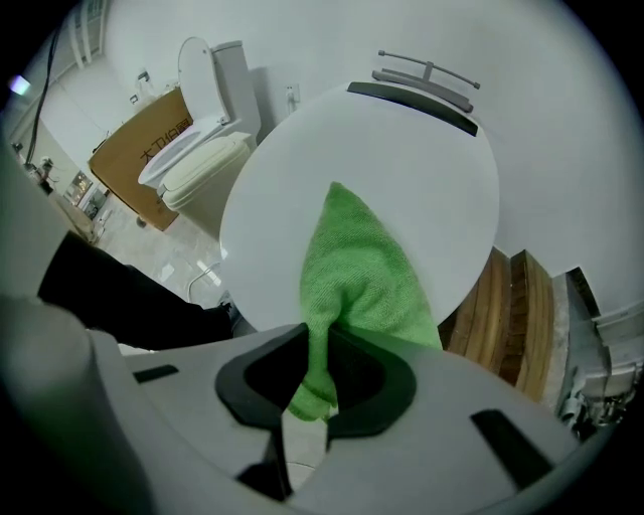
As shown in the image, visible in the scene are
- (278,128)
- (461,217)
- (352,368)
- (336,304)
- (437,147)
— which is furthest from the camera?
(278,128)

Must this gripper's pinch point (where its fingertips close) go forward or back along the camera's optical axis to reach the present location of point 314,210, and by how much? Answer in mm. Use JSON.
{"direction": "forward", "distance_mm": 41}

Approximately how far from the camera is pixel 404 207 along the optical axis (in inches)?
5.42

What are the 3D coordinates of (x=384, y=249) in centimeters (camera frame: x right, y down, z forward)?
(4.9, -0.3, 11.3)

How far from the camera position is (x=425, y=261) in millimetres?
120

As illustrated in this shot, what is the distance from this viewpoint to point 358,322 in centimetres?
10.3

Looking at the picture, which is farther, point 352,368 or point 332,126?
point 332,126

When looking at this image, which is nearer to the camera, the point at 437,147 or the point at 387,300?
the point at 387,300

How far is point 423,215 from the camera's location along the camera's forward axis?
0.434ft

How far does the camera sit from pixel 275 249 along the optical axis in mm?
139

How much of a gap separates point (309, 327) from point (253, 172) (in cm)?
19.9

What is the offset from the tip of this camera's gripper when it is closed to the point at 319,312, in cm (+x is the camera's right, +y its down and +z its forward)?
(0.5, -1.3, -0.7)

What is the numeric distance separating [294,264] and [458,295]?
151 millimetres

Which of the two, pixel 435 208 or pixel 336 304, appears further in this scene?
pixel 435 208

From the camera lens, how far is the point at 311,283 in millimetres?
109

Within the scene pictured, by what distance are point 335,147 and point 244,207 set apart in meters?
0.142

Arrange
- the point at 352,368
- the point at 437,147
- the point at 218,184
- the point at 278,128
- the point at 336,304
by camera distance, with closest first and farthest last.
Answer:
the point at 352,368, the point at 336,304, the point at 437,147, the point at 278,128, the point at 218,184

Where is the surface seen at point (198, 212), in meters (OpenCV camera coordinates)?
(-0.341, -0.113, 0.346)

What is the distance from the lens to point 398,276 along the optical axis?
4.34 inches

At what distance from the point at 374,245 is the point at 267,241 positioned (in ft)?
0.324

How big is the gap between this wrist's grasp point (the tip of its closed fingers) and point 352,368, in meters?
0.043

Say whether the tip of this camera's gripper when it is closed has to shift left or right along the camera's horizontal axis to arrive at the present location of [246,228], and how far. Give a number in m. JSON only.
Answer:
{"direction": "left", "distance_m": 0.073}

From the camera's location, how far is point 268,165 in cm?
18.2

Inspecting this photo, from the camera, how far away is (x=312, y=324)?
9.8 cm

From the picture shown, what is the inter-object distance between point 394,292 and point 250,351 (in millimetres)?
103

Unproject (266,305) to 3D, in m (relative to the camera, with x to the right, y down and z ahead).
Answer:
(-0.048, 0.045, 0.124)

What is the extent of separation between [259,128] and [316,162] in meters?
0.715
